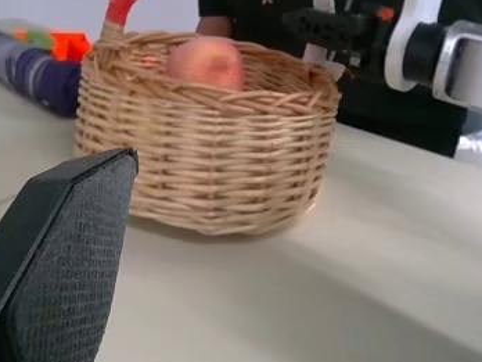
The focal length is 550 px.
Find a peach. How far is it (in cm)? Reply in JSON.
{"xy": [208, 58], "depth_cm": 42.5}
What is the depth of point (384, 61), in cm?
41.9
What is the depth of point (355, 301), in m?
0.35
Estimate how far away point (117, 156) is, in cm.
9.7
